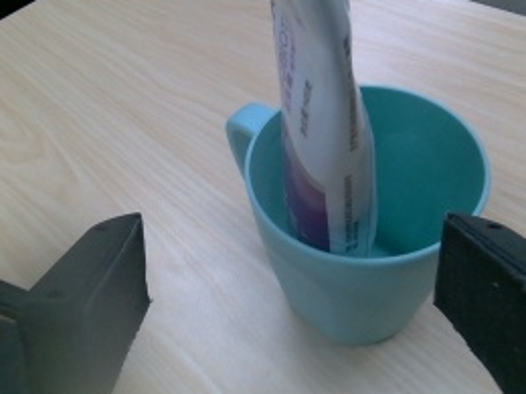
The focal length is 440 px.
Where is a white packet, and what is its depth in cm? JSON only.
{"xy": [328, 148], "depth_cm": 10.7}
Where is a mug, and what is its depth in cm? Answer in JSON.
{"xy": [359, 296], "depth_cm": 16.0}
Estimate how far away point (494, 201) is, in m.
0.262
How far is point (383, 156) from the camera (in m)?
0.207
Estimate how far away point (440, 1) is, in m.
0.389
